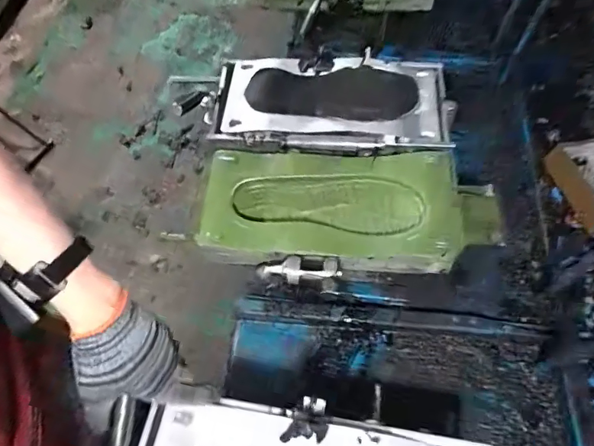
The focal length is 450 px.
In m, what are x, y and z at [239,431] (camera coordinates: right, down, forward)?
(-0.067, 0.241, 0.523)

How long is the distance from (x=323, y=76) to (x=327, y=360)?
0.485 meters

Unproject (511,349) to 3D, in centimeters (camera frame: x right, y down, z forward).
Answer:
(34.0, 19.9, 72.0)

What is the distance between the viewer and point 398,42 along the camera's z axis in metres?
1.059

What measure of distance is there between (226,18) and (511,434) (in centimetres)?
231.0

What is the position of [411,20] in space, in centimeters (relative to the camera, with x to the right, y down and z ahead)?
(25.2, -44.9, 98.4)

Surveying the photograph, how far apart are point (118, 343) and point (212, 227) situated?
0.222 meters

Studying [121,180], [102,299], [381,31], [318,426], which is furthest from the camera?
[121,180]

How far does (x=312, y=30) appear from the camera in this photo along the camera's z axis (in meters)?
1.164

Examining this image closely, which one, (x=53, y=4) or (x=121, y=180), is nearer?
(x=121, y=180)

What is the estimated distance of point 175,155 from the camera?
71.56 inches

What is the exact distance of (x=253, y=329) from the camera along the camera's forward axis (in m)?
0.748

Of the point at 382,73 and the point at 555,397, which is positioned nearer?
the point at 555,397

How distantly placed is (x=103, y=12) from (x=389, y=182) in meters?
2.252

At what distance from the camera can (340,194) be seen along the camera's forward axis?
2.318ft

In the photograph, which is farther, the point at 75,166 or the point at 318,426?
the point at 75,166

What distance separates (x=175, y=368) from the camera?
0.517 m

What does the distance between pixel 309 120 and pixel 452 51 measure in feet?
1.705

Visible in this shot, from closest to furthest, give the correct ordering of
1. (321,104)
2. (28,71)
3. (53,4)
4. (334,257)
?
(334,257)
(321,104)
(28,71)
(53,4)

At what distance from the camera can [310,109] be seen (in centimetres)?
79.4

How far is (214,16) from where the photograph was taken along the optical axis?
2.375 m

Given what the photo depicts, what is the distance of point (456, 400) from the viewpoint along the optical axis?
2.292 feet

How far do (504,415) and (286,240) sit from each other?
419 mm
